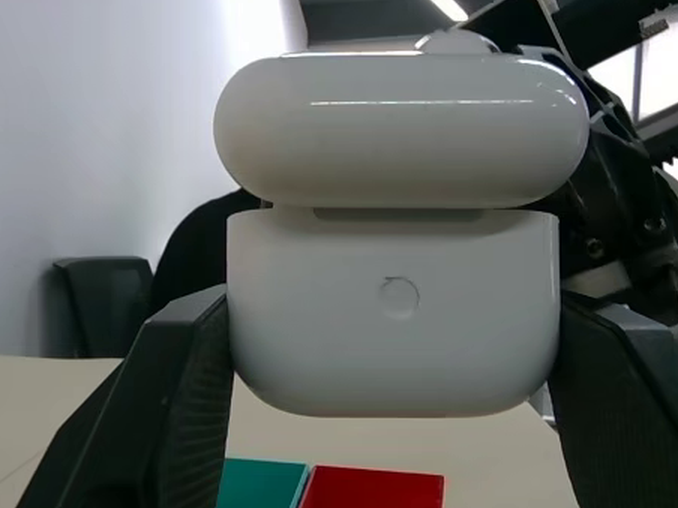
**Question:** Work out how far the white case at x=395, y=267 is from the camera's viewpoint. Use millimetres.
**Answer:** 85

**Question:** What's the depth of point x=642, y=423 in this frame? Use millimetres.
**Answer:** 64

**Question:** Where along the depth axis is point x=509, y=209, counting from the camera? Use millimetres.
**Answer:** 86

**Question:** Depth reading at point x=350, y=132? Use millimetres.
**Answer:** 75

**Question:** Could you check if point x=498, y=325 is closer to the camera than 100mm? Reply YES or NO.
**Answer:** YES

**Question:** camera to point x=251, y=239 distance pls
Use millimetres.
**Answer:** 88

